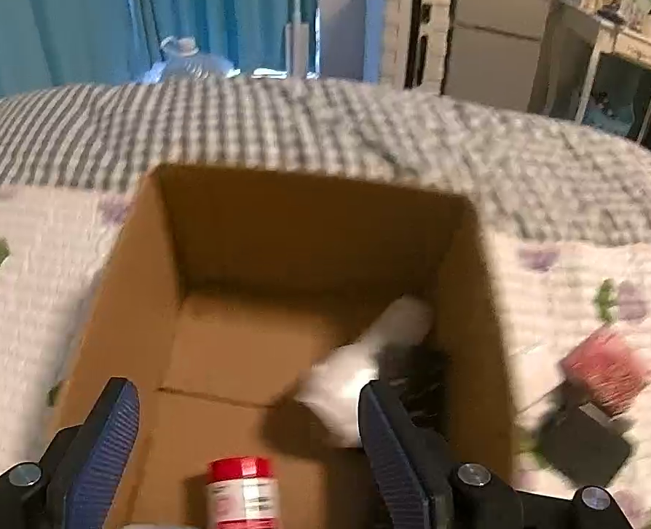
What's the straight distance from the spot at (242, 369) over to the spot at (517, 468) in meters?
0.182
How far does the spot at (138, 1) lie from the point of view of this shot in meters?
1.740
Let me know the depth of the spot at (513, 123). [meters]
0.515
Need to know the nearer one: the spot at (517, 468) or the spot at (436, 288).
spot at (517, 468)
